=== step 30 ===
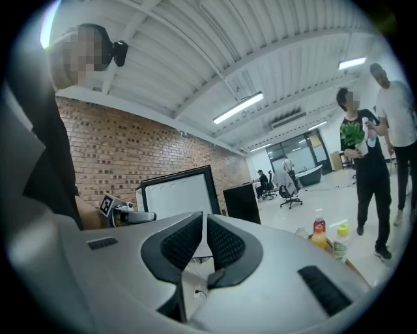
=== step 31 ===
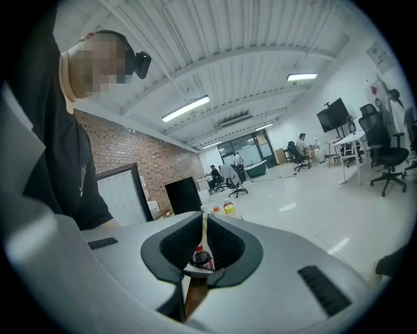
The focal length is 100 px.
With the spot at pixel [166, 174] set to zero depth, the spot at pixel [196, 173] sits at 2.27 metres.
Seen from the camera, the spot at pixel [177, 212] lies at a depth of 1.24 metres.
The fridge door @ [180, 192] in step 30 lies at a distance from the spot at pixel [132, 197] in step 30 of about 1.06 metres.
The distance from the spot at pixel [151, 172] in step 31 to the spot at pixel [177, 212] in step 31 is 1.40 metres.
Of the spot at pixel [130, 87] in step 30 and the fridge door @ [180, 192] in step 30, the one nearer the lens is the fridge door @ [180, 192] in step 30.
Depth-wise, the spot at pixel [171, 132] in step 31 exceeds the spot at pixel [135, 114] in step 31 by 1.34 metres.
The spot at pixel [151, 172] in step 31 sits 2.18 metres from the camera.
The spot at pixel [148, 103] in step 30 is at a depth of 1.66 metres.
